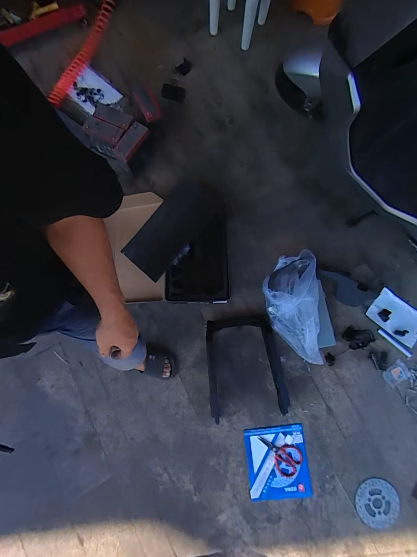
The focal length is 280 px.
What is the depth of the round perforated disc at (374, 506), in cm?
107.8
